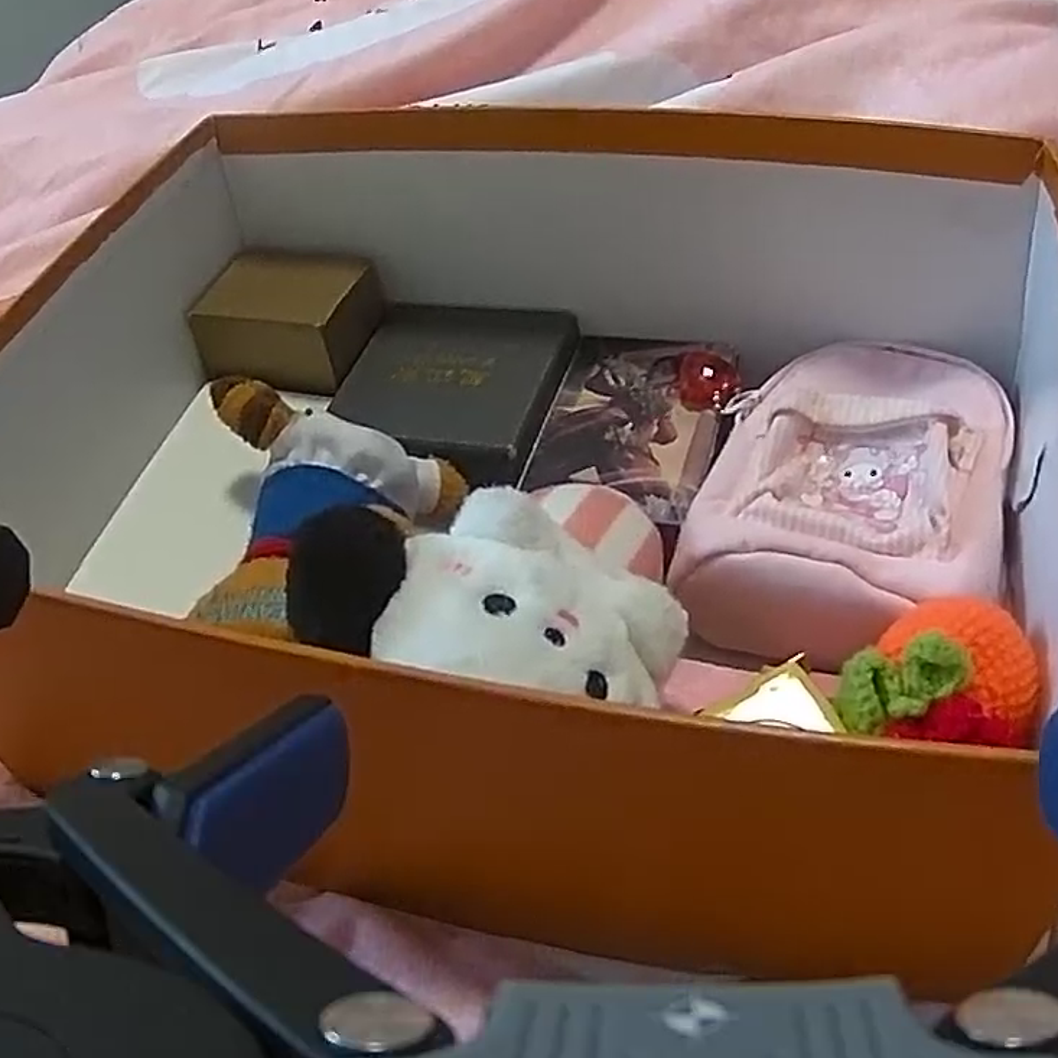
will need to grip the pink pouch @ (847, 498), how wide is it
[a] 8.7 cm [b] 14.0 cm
a
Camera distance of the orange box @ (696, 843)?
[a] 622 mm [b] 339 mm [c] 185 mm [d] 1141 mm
c
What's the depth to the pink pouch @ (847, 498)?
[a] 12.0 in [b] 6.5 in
a
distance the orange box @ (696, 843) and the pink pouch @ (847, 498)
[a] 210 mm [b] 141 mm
b
